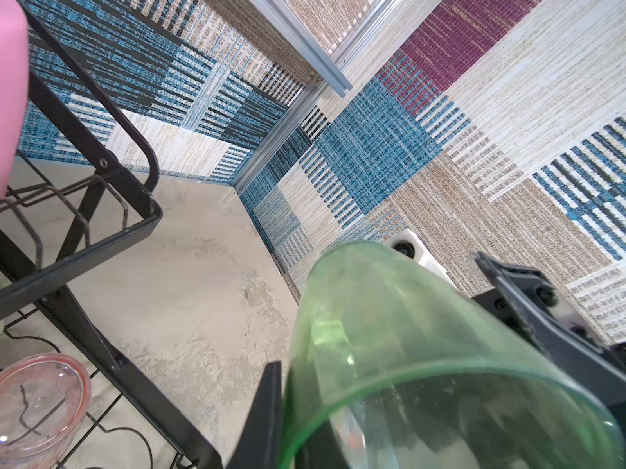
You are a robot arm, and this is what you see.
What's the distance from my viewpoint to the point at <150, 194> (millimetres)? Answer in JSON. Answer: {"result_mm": 166}
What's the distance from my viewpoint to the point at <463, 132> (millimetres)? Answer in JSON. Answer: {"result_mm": 501}
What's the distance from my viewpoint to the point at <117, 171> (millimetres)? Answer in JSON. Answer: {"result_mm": 164}
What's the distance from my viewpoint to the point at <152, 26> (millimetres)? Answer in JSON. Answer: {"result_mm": 341}
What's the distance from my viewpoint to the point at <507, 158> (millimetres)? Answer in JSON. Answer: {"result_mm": 476}
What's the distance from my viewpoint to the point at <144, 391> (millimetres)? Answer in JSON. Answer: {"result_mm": 277}
